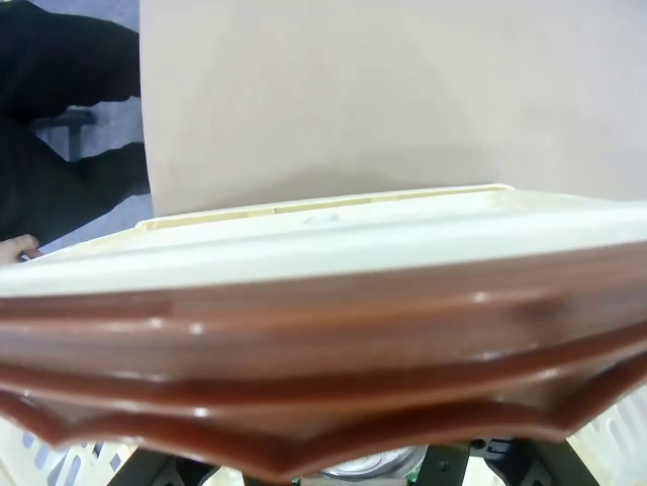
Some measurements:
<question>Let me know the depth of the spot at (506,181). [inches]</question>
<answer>8.6 inches</answer>
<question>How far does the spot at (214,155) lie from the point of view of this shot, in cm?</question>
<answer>22.1 centimetres</answer>
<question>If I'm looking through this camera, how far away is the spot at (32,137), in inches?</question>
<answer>16.5 inches</answer>
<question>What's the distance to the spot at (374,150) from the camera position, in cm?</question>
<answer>21.8 centimetres</answer>
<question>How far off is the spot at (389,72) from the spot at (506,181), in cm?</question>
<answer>10.4 centimetres</answer>
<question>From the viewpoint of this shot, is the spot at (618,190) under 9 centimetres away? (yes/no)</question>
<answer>No</answer>
